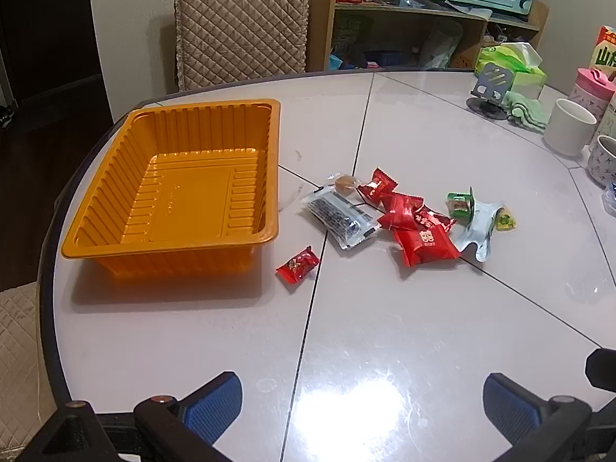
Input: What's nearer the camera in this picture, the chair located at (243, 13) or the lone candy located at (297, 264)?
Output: the lone candy
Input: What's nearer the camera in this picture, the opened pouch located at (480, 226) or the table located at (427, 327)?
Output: the table
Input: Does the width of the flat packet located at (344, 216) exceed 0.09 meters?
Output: no
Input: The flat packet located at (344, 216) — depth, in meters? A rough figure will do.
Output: 0.43 meters
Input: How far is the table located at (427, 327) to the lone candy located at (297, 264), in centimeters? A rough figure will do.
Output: 14 centimeters
